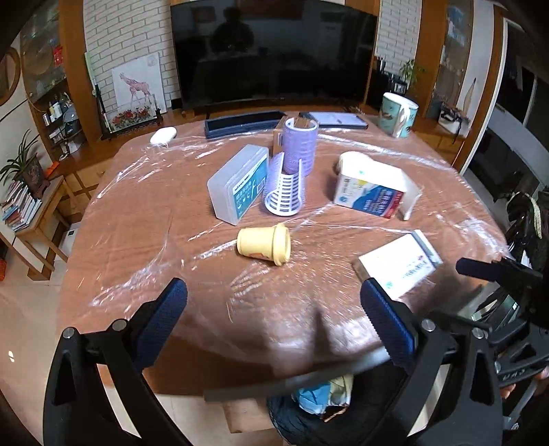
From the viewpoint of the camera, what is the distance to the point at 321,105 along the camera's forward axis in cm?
128.3

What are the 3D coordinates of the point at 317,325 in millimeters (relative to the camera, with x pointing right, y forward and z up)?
(37, 155, -82)

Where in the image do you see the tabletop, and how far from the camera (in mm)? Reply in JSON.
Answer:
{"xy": [144, 219], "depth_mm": 222}

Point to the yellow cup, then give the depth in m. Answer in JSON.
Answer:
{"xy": [263, 245], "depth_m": 0.173}

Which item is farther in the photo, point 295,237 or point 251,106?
point 251,106

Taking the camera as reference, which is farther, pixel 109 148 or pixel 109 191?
pixel 109 148

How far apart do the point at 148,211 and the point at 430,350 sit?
0.285 metres

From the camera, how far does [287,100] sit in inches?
49.56

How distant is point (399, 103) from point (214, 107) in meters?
1.186

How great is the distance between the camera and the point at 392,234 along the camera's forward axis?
0.701ft

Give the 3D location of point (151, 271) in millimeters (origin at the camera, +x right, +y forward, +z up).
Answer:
(-119, 179, -47)

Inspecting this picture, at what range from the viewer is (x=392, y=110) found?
0.345 meters

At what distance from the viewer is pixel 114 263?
181mm

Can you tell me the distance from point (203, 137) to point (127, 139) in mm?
1133

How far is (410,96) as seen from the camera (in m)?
1.348

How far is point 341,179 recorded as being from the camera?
213 millimetres

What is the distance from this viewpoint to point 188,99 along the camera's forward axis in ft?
3.345

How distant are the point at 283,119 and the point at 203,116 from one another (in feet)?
3.532

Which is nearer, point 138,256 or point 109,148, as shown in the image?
point 138,256
